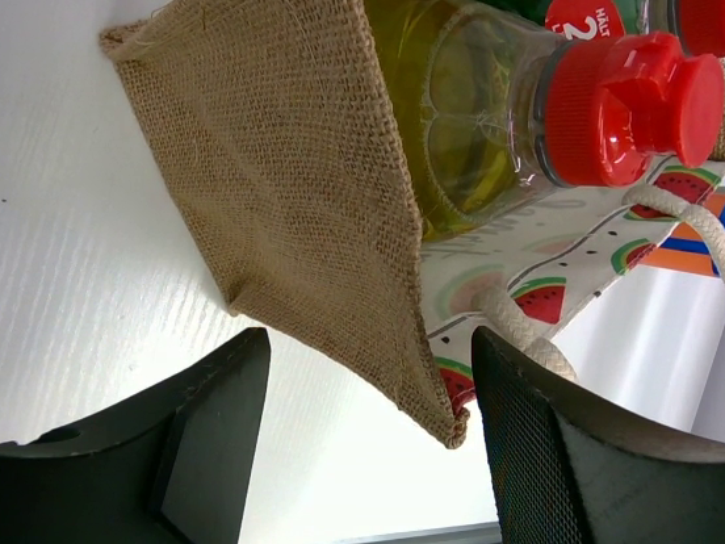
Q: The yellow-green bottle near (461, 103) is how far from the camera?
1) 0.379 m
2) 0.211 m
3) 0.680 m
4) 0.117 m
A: 4
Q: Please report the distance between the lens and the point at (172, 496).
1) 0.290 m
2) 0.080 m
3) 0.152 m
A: 2
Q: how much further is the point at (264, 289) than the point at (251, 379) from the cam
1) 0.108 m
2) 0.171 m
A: 1
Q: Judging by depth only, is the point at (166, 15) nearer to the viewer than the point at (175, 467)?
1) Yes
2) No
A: 2
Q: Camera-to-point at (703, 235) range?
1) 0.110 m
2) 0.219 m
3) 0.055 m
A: 2
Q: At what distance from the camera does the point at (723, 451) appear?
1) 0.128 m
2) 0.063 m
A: 2
